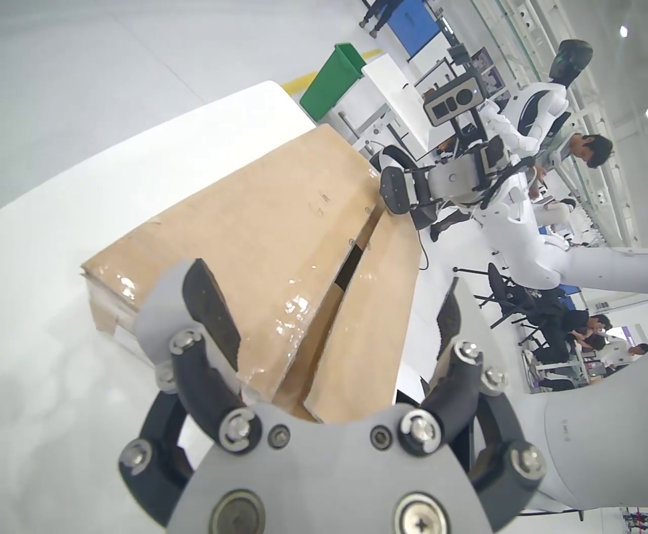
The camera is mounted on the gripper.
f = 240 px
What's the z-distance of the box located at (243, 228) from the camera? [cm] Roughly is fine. Close to 17 centimeters.
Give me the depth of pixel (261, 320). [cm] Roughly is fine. That's 16 centimeters.
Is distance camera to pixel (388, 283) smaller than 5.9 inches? No
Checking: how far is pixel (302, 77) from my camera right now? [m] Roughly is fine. About 1.95 meters from the camera.
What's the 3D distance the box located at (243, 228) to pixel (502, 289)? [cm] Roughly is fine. It comes to 318 centimeters.
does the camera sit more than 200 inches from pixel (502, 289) No
